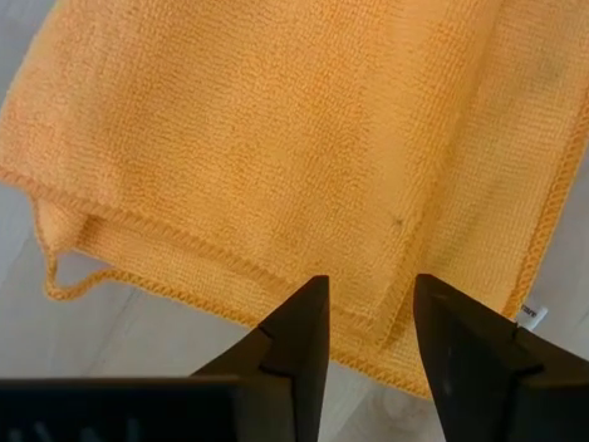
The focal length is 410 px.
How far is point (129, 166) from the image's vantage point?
0.142 metres

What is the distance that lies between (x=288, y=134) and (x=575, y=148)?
9.5 cm

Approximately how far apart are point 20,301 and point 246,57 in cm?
13.0

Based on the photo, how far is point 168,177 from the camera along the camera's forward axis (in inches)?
5.72

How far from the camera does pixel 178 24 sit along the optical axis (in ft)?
0.446

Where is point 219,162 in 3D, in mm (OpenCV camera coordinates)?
(-26, -20, 146)

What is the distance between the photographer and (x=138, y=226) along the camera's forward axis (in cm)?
14.8

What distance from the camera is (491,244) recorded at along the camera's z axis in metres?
0.132

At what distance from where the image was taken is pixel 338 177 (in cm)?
13.9

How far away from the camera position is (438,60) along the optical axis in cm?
12.3

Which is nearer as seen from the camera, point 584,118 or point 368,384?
point 584,118

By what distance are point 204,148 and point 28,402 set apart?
0.115 metres

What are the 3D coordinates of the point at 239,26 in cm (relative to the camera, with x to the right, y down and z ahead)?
(-1.8, -6.5, 13.9)

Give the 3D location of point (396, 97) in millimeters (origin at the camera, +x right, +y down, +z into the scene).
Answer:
(33, -40, 129)

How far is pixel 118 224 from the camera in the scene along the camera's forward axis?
0.493 ft

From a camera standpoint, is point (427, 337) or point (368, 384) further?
point (368, 384)

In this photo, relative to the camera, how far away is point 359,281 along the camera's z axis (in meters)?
0.136

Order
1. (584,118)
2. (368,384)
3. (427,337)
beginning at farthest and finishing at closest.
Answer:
(368,384) → (584,118) → (427,337)

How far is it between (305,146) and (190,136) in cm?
4.0

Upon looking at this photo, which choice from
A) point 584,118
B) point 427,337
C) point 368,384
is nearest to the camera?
point 427,337

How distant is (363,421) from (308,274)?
0.199 ft

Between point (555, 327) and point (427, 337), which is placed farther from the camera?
point (555, 327)

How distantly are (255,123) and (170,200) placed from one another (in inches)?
1.59
